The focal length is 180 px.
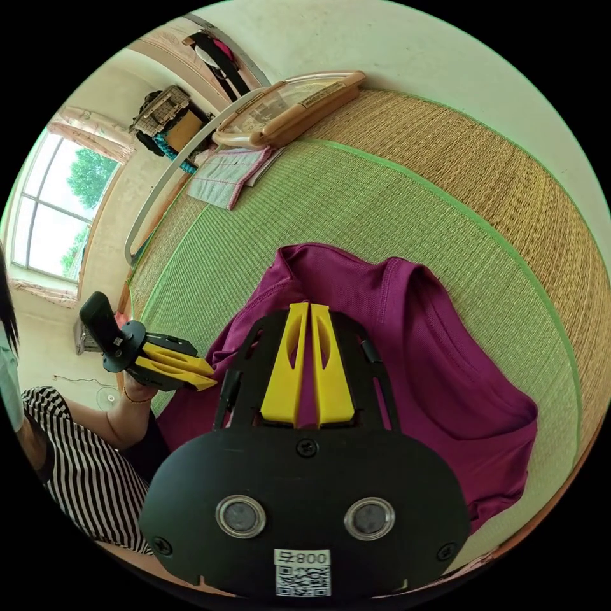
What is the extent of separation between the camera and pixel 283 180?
0.26m

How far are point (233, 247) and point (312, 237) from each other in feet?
0.49

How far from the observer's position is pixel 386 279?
0.16 metres

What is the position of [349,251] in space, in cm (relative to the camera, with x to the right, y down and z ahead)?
(4.8, -6.7, 20.0)

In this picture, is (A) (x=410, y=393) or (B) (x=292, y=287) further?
(B) (x=292, y=287)

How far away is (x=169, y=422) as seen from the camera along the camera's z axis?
0.928ft

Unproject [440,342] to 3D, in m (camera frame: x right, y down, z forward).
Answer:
(0.126, 0.032, 0.141)

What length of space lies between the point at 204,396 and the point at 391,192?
409mm

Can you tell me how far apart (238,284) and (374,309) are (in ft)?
0.66

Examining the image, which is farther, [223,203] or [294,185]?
[223,203]

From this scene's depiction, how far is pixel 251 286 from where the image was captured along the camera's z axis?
9.95 inches

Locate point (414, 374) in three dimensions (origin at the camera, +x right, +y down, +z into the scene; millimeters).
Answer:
(104, 64, 149)

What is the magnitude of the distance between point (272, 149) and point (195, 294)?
340mm

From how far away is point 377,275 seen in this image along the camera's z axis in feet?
0.54

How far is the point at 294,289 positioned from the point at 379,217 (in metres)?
0.13

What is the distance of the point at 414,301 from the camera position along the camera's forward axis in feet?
0.50

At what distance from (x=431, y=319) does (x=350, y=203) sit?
0.559 feet

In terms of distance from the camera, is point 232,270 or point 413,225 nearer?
point 413,225

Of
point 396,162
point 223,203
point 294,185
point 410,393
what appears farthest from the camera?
point 223,203

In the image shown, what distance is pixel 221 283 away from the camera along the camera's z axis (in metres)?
0.28

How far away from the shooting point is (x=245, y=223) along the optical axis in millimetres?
282

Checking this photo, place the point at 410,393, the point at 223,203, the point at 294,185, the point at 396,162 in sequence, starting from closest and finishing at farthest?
the point at 410,393 < the point at 396,162 < the point at 294,185 < the point at 223,203

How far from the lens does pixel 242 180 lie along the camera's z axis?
0.29 m
